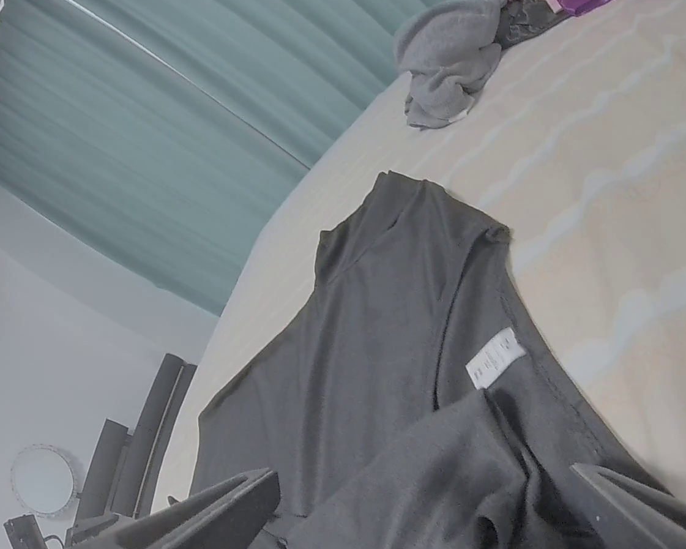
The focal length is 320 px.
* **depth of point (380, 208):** 13.4 in
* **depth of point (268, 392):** 14.0 in
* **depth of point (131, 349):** 87.1 in
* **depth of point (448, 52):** 13.7 in
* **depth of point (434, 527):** 4.1 in
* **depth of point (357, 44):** 52.4 in
